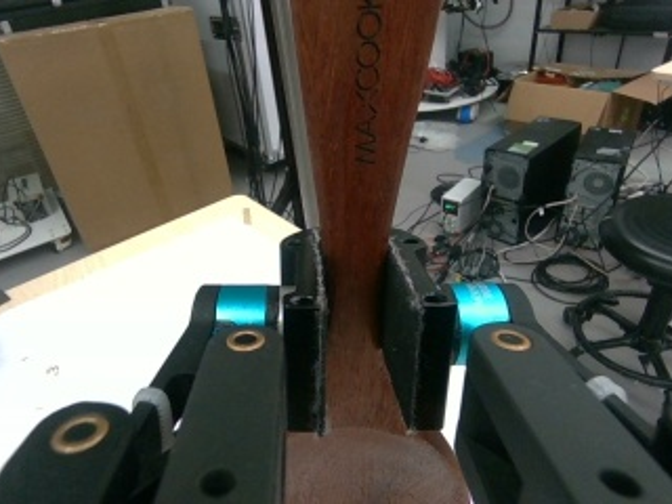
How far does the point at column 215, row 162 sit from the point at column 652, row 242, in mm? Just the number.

1774

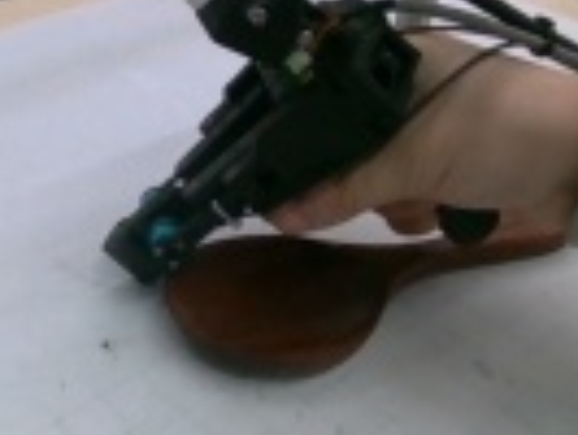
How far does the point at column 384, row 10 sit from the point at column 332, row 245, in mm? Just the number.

119

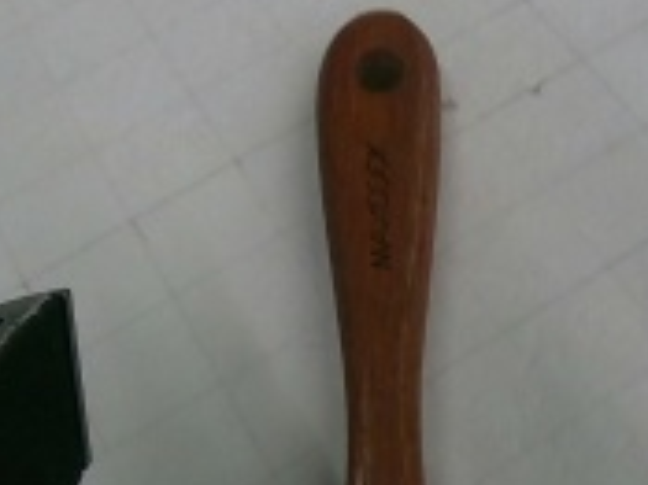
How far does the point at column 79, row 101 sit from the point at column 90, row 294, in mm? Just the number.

45

